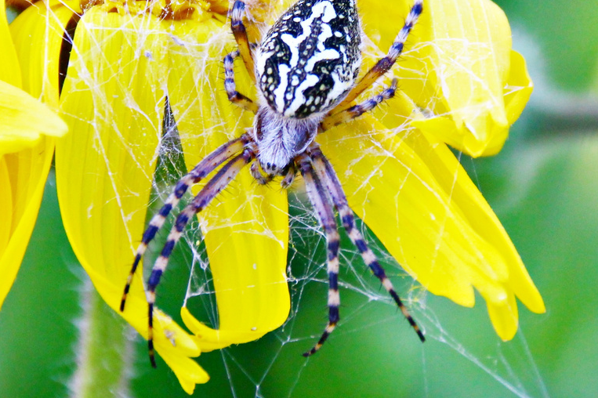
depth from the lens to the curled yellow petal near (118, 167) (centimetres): 9.1
